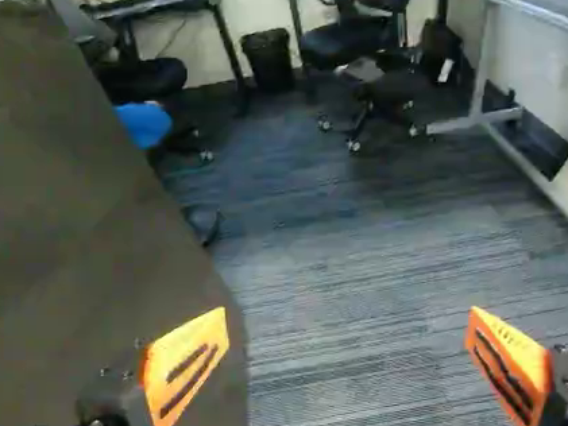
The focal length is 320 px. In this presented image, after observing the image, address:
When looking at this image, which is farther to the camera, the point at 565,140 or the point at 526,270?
the point at 565,140

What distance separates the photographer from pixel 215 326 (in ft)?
0.601

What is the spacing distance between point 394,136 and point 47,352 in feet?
6.149

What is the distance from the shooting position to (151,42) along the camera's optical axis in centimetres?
291.7

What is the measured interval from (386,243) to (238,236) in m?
0.690

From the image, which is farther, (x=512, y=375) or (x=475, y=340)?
(x=475, y=340)

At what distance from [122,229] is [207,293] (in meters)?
0.370

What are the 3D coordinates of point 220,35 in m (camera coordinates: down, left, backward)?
(-1.410, 0.483, -2.851)

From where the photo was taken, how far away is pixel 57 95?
0.592 meters

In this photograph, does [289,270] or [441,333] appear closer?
[441,333]

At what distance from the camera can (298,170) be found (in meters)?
1.871

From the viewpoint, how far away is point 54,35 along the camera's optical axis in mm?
634

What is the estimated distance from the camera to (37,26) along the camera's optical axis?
0.594 meters

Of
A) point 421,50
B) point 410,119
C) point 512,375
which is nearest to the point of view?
point 512,375

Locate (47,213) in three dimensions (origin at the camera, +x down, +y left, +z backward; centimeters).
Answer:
(0.4, 30.8, -48.6)

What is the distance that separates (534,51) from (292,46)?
185.8 centimetres

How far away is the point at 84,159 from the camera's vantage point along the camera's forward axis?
607 millimetres

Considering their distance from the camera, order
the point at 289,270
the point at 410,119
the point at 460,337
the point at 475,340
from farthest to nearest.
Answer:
the point at 410,119, the point at 289,270, the point at 460,337, the point at 475,340

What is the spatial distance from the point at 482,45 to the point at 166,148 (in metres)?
1.992

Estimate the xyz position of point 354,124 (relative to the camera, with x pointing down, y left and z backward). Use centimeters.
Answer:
(-57.8, -46.7, -213.9)

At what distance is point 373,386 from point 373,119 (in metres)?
1.708

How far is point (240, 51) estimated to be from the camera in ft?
9.526

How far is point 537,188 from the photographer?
4.290 ft
